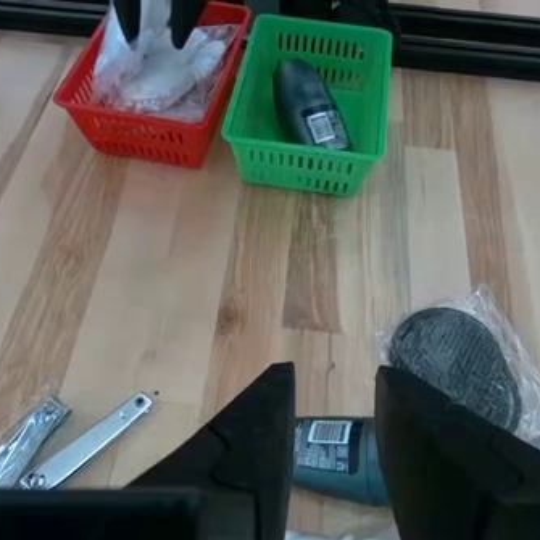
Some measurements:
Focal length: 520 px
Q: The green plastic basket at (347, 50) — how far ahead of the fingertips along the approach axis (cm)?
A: Approximately 38.5 cm.
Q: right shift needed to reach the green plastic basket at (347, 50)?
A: yes
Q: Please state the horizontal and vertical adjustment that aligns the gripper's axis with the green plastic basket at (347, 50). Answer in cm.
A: Move 3.9 cm right and 9.2 cm up.
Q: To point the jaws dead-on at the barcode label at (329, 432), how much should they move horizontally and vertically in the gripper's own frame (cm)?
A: Go 1.2 cm right and 11.5 cm down.
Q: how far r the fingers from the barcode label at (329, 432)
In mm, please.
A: 184 mm, roughly.
